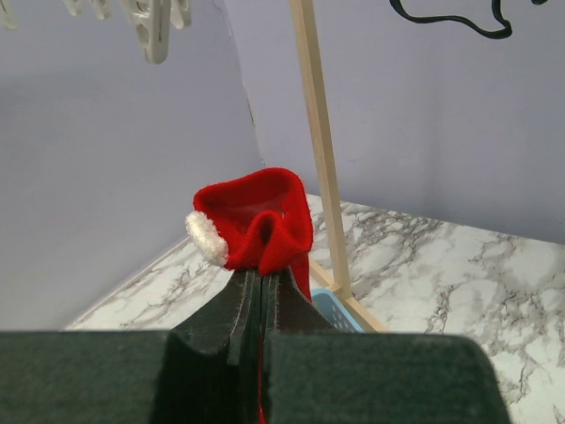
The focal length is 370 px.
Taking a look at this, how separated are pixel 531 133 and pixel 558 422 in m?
0.387

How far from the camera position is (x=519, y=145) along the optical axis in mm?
561

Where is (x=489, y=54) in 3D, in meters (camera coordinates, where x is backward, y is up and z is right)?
(-0.525, 0.225, 0.295)

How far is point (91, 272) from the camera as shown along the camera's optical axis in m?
0.644

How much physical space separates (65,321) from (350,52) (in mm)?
679

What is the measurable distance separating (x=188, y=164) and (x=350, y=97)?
34.9 centimetres

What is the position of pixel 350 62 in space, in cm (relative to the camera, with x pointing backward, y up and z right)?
(-66.0, 26.6, 12.1)

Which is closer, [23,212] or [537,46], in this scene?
[537,46]

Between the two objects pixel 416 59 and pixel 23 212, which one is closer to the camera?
pixel 23 212

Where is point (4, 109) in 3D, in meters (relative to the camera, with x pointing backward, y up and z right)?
(-0.504, 0.141, -0.382)

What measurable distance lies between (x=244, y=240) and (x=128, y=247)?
24.87 inches

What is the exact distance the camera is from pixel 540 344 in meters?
0.424

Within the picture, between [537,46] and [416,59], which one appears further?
[416,59]

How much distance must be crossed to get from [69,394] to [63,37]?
65.7 centimetres

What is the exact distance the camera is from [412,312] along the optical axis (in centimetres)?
50.2

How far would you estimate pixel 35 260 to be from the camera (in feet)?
1.867

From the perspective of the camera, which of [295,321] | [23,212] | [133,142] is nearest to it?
[295,321]

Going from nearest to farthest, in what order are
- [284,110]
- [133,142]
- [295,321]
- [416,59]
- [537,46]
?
[295,321] → [537,46] → [416,59] → [133,142] → [284,110]

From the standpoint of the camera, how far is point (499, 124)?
22.18 inches

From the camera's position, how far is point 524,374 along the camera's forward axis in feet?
1.307

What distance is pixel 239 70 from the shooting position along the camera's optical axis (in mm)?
822

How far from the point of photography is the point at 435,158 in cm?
65.5

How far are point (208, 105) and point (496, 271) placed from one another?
0.611 meters
